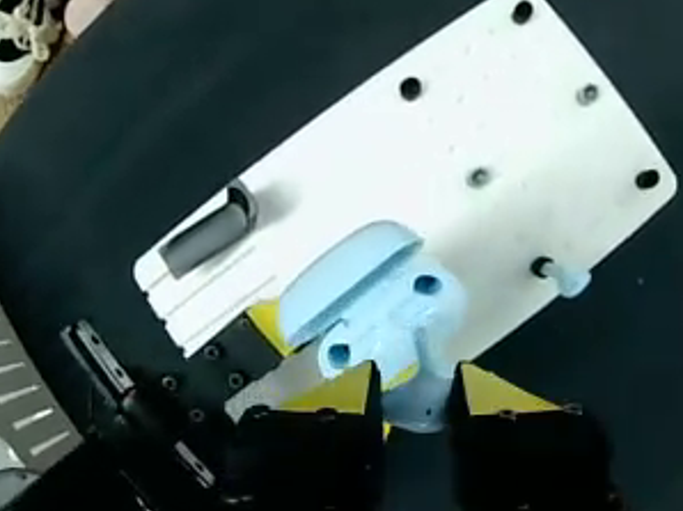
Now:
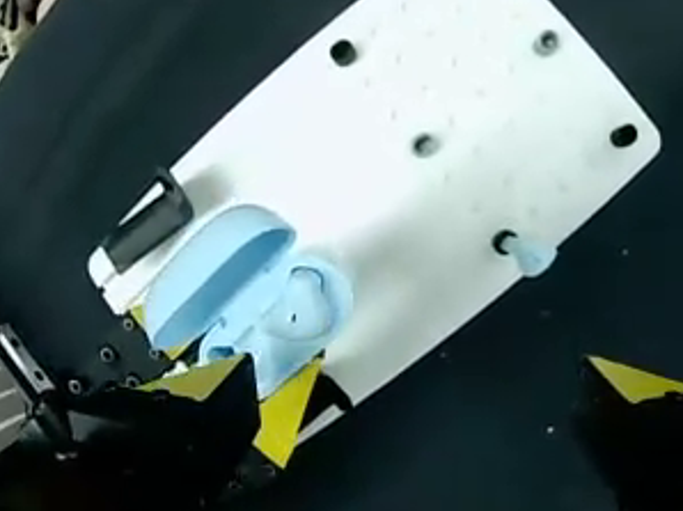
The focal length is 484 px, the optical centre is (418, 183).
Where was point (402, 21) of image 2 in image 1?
[464, 64]
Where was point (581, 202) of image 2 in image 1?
[609, 236]
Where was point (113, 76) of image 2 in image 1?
[174, 87]
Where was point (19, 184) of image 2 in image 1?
[61, 182]
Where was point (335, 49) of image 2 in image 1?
[404, 85]
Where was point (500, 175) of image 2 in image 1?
[542, 208]
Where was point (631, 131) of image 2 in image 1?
[654, 176]
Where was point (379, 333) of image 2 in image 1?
hidden
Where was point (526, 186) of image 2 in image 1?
[562, 219]
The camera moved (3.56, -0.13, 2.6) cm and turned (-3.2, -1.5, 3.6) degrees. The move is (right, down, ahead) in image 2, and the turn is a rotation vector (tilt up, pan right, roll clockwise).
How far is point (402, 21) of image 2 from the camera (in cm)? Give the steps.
Match in image 1: (464, 64)
Lens distortion: small
Without the rotation = (464, 64) rotated by (3.2, 1.5, -3.6) degrees = (469, 31)
Shift in x = 469 - 402 = 67 px
Pixels from centre = 469 - 418 = 51 px
Depth = (focal length * move right - pixels from centre * move ahead) / shift = (484 * 3.56 - 51 * 2.6) / 67 = (1723.04 - 132.6) / 67 = 1590.44 / 67 = 23.7 cm
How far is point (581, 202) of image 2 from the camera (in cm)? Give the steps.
Match in image 1: (609, 236)
Lens distortion: too large to triangulate
Estimated depth ≈ 23.0 cm
